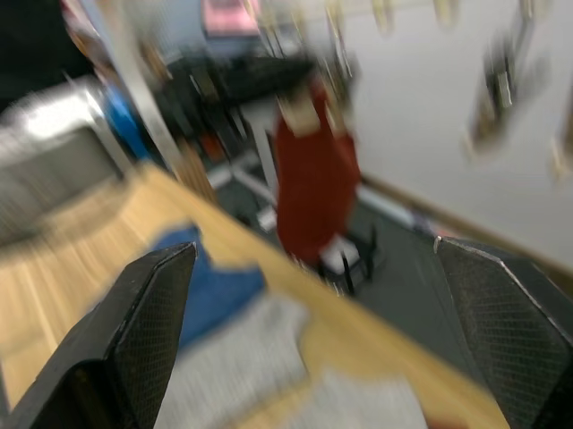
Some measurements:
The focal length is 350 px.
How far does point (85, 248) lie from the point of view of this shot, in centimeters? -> 55.1 cm
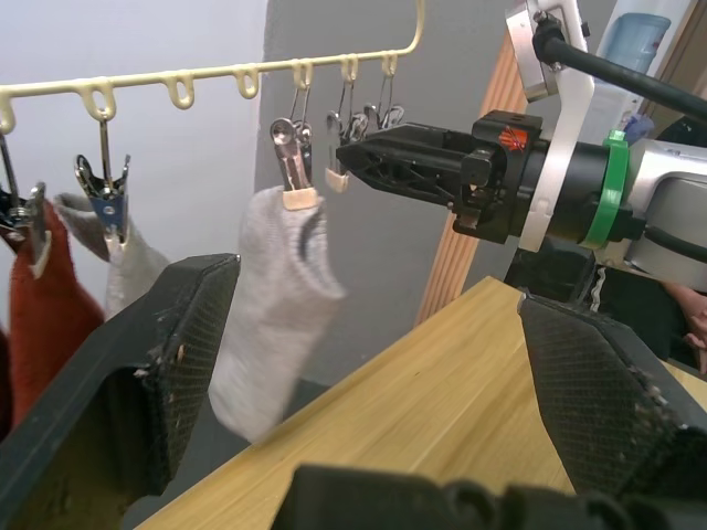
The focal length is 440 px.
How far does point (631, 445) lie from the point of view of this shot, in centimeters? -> 6.7 cm
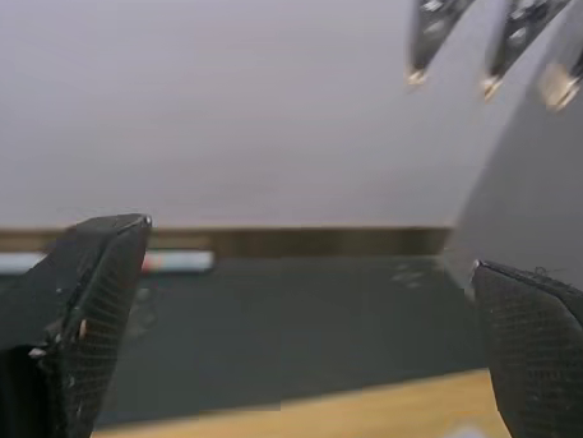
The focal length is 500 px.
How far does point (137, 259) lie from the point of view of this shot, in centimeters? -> 9.6 cm
